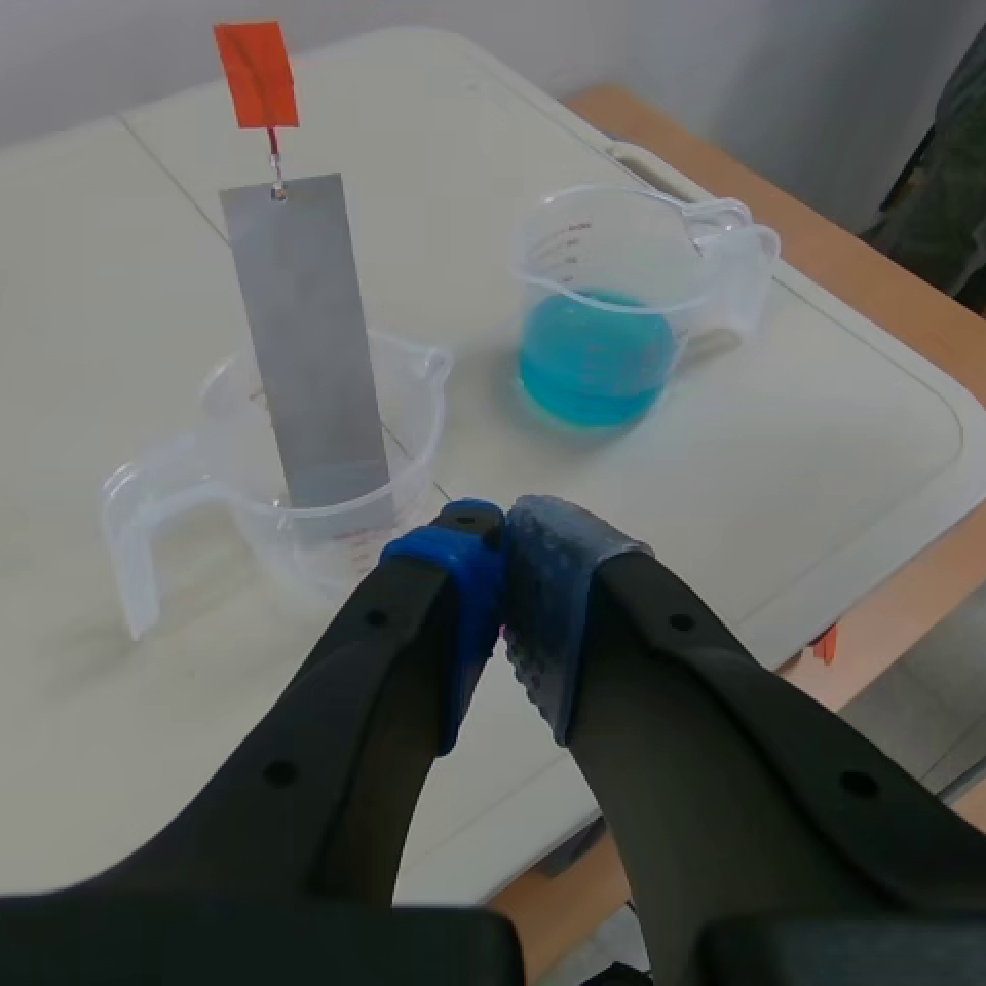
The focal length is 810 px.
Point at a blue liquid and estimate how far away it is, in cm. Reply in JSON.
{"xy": [596, 368], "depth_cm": 36.9}
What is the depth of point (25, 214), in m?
0.486
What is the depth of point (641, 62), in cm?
101.4
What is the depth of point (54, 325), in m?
0.433
